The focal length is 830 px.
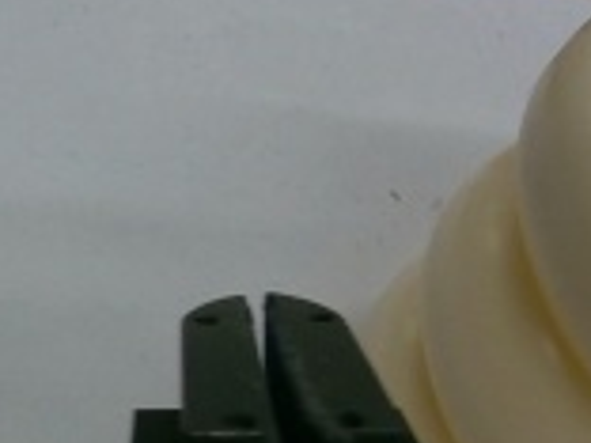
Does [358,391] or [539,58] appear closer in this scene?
[358,391]

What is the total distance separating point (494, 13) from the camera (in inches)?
13.10

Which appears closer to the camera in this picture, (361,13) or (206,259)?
(206,259)

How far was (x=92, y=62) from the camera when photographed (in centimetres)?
25.5

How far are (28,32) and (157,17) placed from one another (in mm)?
45

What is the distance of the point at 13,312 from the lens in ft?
0.62

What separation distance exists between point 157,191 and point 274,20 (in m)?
0.10

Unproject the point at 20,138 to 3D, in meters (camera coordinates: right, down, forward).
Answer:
(-0.077, -0.023, 0.226)

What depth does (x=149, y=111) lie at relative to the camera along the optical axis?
24.8 cm

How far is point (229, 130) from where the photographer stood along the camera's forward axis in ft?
0.83

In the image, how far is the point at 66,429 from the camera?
6.88 inches

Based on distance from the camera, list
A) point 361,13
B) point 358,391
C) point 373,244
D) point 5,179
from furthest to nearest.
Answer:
point 361,13 → point 373,244 → point 5,179 → point 358,391

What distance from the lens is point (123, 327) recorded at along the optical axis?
0.20 metres

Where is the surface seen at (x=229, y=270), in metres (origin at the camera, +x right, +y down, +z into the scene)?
(-0.018, 0.013, 0.219)

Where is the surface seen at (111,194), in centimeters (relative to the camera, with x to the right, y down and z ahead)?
(-5.1, -0.7, 22.2)

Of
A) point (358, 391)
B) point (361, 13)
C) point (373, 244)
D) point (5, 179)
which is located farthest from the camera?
point (361, 13)

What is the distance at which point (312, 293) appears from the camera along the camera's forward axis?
0.22 meters

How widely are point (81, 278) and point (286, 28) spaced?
134 millimetres

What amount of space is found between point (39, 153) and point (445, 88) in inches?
5.64

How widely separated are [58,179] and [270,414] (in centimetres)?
15.7

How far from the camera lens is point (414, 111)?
0.28 metres

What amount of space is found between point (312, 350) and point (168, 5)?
0.21 m

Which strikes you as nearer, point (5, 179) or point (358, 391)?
point (358, 391)
